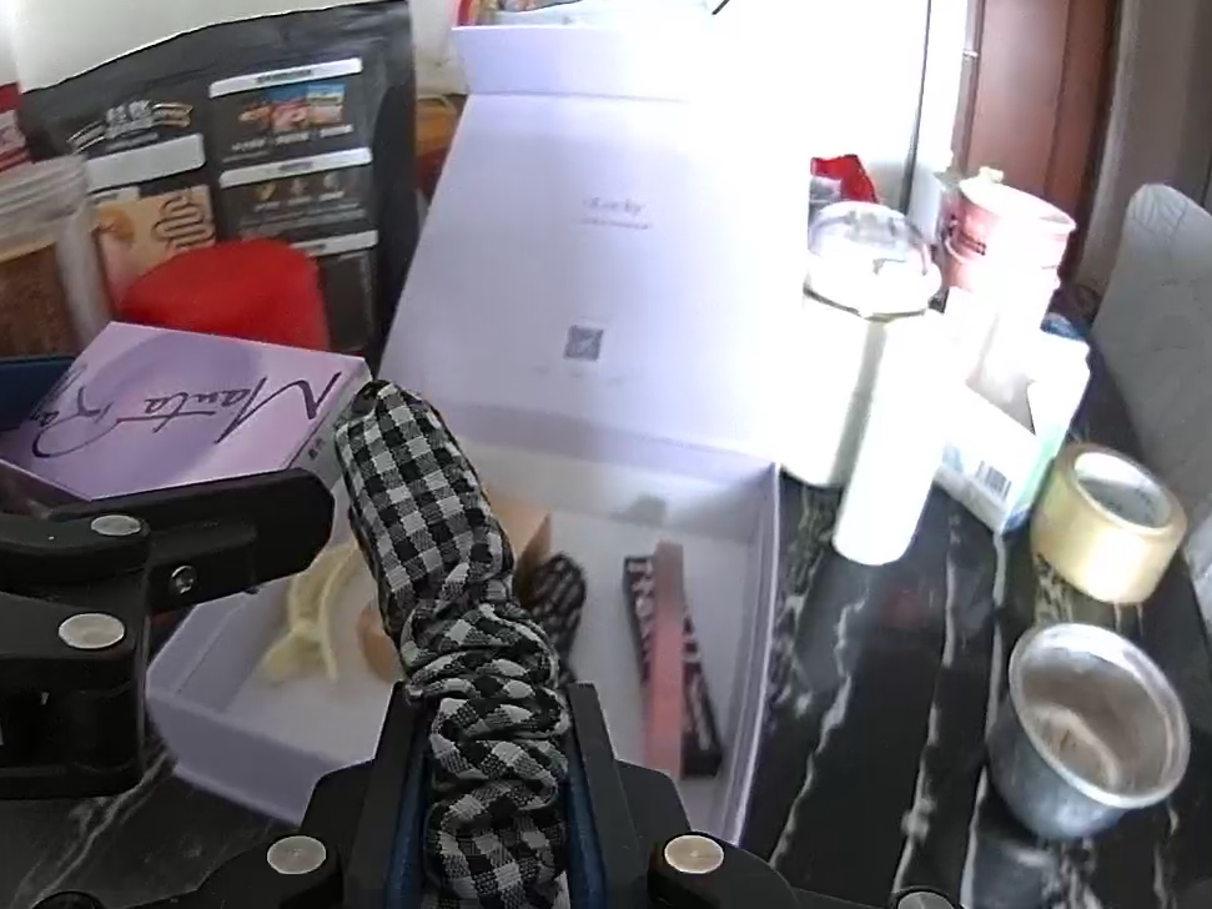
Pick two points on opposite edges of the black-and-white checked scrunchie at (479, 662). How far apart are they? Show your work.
Actual size ≈ 2.1 cm
Edge pixels: (406, 684), (557, 660)
Apparent size = √((557 − 406)² + (684 − 660)²) = 153 px
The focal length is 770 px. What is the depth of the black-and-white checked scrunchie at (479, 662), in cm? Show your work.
Depth = focal length × actual size ÷ apparent size = 770 × 2.1 ÷ 153 = 10.6 cm
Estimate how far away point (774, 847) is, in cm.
26.5
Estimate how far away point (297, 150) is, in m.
0.392
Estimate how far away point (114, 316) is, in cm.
29.6
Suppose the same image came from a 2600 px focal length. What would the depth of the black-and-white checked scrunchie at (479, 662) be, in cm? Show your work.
Depth = focal length × actual size ÷ apparent size = 2600 × 2.1 ÷ 153 = 35.7 cm
